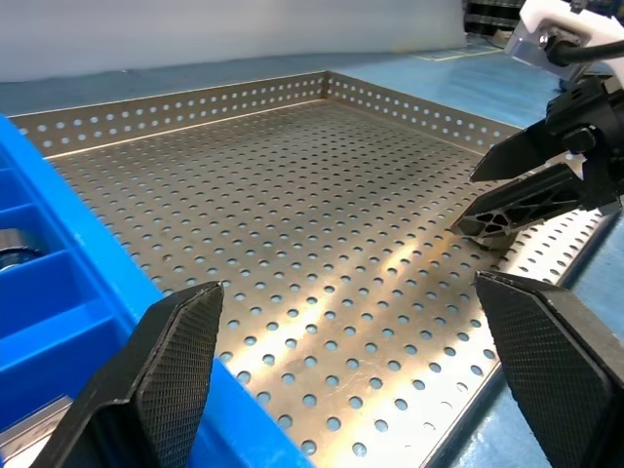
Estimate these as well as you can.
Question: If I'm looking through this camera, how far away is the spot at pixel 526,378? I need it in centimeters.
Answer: I'd say 8.2 cm.

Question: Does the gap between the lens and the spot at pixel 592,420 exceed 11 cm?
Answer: no

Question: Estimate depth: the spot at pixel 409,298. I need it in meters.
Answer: 0.233 m, roughly.

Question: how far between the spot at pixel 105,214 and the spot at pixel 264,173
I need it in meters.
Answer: approx 0.137 m

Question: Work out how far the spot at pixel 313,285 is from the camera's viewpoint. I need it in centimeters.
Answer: 23.7 cm from the camera.

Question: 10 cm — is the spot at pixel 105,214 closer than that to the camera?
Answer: no

